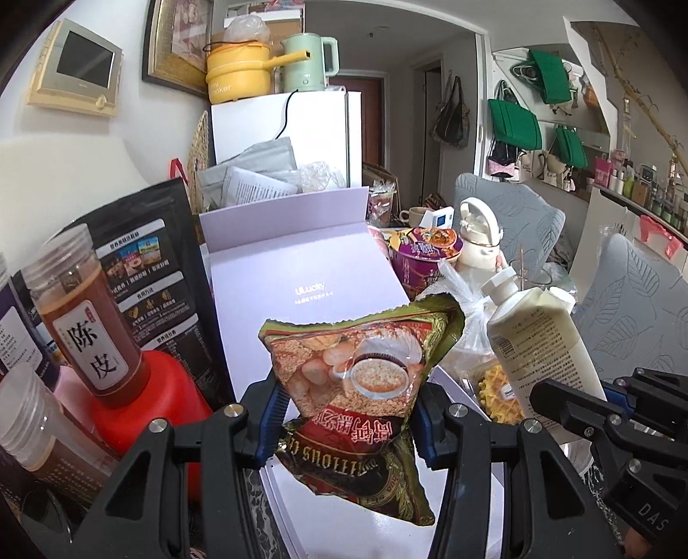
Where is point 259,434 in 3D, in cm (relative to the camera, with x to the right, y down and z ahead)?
(-2.5, 4.4, 6.9)

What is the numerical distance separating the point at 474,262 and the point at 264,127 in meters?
0.740

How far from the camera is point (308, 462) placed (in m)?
0.066

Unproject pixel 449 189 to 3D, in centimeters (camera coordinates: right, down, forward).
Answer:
(96.0, -91.0, 210.7)

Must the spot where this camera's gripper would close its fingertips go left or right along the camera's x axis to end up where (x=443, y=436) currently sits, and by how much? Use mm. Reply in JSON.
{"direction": "right", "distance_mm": 31}

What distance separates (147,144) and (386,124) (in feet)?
11.373

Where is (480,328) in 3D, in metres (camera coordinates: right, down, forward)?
(0.163, 0.045, 0.279)

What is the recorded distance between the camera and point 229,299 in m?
0.280

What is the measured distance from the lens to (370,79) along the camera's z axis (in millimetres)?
2786

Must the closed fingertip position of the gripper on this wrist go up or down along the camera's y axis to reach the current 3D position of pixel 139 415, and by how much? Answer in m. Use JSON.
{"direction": "down", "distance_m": 0.051}

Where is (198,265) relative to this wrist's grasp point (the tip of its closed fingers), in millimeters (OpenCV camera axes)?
(-145, -61, 107)

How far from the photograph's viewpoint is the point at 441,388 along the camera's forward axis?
0.301ft

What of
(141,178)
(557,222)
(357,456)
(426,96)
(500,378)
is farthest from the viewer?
(426,96)

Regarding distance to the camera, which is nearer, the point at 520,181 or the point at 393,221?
the point at 393,221

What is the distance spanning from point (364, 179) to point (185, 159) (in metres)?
0.656

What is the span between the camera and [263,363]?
251 millimetres

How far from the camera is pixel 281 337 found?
0.097 meters

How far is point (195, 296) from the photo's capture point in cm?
24.0

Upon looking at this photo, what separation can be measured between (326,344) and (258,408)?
3.2 cm

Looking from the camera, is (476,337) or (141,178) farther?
(141,178)

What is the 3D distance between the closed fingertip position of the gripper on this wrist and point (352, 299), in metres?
0.177

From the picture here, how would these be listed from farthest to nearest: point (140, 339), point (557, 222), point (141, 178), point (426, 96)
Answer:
point (426, 96), point (557, 222), point (141, 178), point (140, 339)

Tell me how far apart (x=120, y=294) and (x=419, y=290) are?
0.432 meters

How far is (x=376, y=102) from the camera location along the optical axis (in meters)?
2.996

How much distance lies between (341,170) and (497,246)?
625mm

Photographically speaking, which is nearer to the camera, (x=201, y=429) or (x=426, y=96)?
(x=201, y=429)

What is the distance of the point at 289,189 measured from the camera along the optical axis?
0.412 metres
